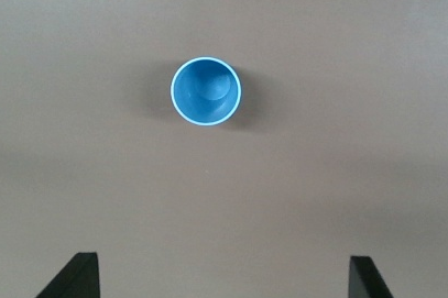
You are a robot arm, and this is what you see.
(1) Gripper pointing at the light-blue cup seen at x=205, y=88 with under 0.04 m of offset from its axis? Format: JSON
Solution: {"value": false}
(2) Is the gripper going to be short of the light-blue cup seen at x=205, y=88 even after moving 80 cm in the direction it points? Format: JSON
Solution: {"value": false}
